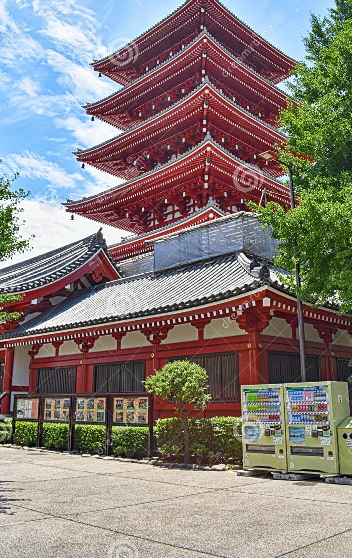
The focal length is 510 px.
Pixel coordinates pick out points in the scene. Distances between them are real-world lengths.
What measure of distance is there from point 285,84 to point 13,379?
15.0 meters

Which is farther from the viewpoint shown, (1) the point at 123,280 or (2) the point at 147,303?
(1) the point at 123,280

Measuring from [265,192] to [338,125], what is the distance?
6.12 m

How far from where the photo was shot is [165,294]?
54.0 ft

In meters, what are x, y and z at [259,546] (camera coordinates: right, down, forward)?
(0.89, 2.82, 5.52)

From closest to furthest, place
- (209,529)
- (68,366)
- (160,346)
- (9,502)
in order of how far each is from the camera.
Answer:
(209,529) < (9,502) < (160,346) < (68,366)

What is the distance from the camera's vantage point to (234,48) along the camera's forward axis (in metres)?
30.4

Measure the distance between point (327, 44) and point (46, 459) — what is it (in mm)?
14236

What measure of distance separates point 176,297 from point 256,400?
4883 mm

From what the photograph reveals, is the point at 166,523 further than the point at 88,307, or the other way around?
the point at 88,307

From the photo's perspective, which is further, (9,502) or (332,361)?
(332,361)

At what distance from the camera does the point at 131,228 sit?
106ft

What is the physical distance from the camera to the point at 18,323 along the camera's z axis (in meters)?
21.2

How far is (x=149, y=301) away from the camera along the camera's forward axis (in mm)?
16524

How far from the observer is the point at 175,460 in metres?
13.4

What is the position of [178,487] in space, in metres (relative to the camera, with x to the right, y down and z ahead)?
(0.06, 3.85, 9.64)

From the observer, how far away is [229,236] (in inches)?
703

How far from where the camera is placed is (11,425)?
1887cm

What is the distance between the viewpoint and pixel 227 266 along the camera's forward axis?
1627 cm

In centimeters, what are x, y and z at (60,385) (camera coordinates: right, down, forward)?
(-438, 400, 1961)

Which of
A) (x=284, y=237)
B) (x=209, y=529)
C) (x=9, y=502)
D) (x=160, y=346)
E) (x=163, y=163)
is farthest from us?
(x=163, y=163)

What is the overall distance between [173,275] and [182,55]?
48.1 ft

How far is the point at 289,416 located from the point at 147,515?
16.0 ft
